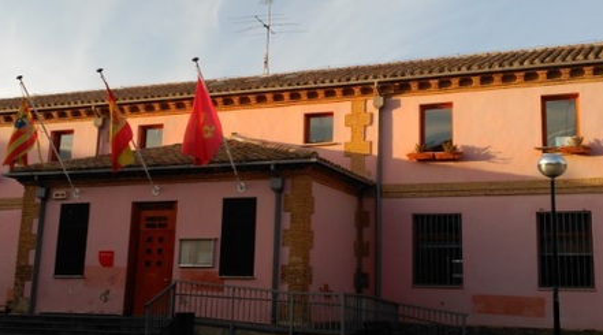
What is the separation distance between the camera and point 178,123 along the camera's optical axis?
2252 centimetres

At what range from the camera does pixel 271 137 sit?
21209mm

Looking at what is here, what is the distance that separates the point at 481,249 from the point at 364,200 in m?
3.17

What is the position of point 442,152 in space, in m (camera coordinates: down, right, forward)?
(-0.38, 3.53, 19.65)

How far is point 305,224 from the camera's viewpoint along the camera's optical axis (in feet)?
54.9

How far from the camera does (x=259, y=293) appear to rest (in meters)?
16.5

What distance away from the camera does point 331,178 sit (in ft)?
59.4

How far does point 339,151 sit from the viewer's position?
67.5 ft

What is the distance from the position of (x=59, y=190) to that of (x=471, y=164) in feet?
34.1

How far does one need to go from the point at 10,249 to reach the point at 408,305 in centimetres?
1256

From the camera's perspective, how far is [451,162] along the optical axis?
19.7 metres

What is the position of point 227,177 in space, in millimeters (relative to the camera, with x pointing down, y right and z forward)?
(223, -1719, 17752)

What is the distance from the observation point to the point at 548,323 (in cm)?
1814

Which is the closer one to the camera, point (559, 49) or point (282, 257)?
point (282, 257)

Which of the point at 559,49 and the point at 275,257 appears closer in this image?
the point at 275,257

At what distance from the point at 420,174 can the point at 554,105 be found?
11.9 feet

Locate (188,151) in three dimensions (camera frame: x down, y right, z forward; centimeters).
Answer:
(-36, -246, 1649)

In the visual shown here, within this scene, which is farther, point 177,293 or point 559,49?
point 559,49

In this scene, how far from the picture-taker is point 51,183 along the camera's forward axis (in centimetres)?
1928

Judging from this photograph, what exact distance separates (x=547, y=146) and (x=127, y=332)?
35.3ft

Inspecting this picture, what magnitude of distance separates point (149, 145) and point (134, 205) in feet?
15.5
